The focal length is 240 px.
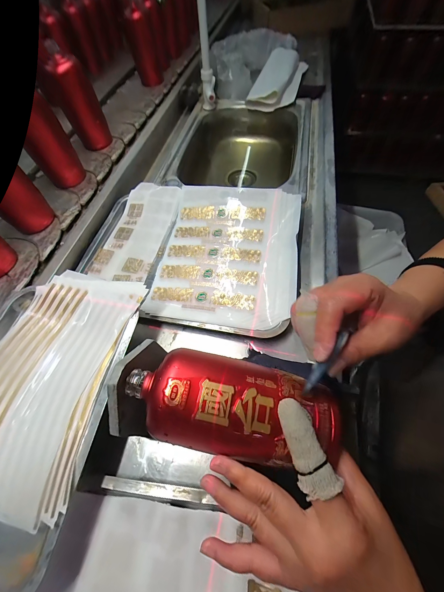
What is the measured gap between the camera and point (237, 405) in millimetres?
194

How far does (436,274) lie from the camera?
0.267m

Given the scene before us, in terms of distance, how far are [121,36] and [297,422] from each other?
143.6 centimetres

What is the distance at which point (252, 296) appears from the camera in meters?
0.386

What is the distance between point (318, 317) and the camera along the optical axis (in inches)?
7.46

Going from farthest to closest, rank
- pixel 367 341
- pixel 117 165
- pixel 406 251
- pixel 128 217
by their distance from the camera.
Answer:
pixel 406 251
pixel 117 165
pixel 128 217
pixel 367 341

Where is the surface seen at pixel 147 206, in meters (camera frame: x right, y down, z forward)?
(-0.160, -0.193, 0.514)

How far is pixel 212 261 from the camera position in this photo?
1.447 feet

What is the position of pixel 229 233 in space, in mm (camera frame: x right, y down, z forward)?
(16, -124, 471)

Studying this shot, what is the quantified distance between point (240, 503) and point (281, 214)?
1.455ft

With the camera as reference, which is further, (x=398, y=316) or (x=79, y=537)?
(x=79, y=537)

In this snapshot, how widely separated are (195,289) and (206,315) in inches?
2.44

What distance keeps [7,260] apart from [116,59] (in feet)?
3.449

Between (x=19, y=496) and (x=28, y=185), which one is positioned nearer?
(x=19, y=496)

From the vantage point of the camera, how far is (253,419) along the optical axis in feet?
0.631

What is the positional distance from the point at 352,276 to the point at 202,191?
1.274 ft

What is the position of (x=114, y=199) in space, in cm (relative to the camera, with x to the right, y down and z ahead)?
(-24.1, -21.7, 53.3)

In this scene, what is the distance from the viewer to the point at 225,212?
0.489 meters

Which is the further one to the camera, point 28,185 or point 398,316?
point 28,185

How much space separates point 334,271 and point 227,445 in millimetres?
326

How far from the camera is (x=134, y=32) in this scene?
0.691 m

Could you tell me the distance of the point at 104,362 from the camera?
12.10 inches

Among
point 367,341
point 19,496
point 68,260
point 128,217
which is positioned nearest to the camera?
point 367,341
